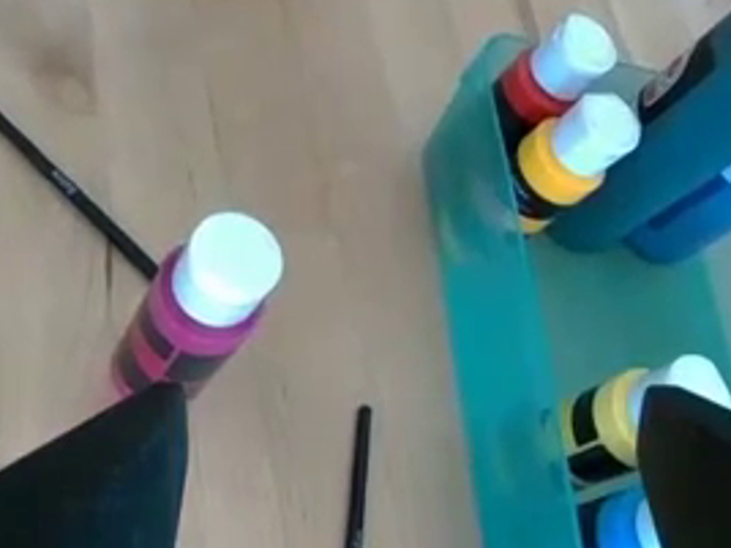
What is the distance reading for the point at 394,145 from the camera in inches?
16.49

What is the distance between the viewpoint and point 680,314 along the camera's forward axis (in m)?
0.454

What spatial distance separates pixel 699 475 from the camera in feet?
0.305

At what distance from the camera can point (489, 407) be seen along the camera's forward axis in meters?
0.352

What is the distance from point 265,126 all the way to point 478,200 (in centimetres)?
10.0

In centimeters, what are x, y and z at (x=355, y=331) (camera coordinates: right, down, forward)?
(-0.4, 2.4, 36.8)

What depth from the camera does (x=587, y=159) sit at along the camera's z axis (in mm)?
339

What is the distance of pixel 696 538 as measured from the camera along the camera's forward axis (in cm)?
9.4

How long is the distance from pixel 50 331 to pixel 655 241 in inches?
11.45

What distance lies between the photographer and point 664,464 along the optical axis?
0.101m

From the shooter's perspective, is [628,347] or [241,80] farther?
[628,347]

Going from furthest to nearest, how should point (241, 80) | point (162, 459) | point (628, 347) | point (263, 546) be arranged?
point (628, 347)
point (241, 80)
point (263, 546)
point (162, 459)

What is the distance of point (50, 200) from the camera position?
13.12 inches

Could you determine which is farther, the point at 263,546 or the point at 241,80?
the point at 241,80

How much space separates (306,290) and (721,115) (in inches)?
7.04

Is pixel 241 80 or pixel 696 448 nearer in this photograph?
pixel 696 448

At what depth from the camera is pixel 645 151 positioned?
381 millimetres

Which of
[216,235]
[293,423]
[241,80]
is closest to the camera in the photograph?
[216,235]

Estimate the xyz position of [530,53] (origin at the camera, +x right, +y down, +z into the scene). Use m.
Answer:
(0.067, -0.090, 0.365)

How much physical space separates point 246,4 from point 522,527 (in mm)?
264

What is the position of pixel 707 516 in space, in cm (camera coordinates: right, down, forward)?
(3.5, 2.5, 9.1)

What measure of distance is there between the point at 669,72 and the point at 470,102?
0.082 m

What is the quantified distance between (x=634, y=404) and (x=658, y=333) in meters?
0.146
